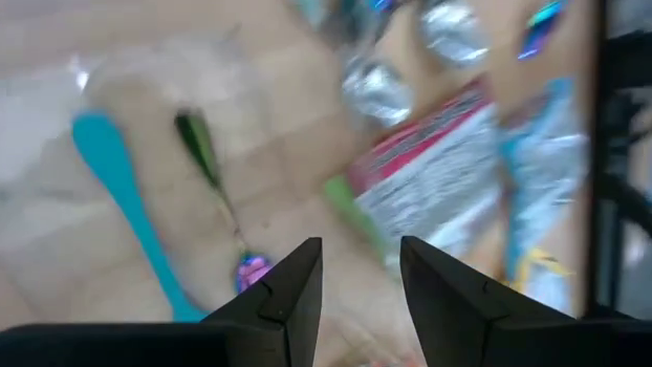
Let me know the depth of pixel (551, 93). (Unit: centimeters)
The depth of pixel (551, 93) is 30.0 centimeters.
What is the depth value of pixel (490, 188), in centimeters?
From where the picture was taken, pixel (490, 188) is about 24.9 centimeters away.
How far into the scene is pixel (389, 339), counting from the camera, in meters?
Pixel (389, 339) has a depth from the camera of 0.291 meters.
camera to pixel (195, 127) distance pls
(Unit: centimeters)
From where the picture was taken, pixel (195, 127) is about 18.3 centimeters away.
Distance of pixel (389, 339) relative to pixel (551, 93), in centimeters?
The estimated distance from pixel (389, 339) to pixel (551, 93) is 26.0 centimeters.
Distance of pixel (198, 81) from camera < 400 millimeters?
yes
